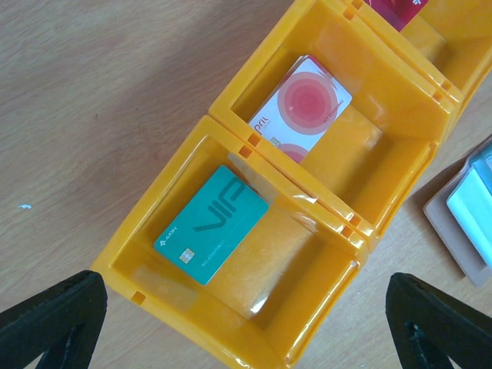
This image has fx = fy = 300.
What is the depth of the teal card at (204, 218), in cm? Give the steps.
Actual span ≈ 5.4 cm
Edges: (186, 204), (237, 246)
Span in pixels = √((237 − 186)² + (246 − 204)²) = 66 px
Depth = focal length × actual span / span in pixels = 300 × 5.4 / 66 = 24.5 cm
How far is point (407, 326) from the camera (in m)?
0.082
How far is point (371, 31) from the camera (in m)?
0.209
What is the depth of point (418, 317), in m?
0.076
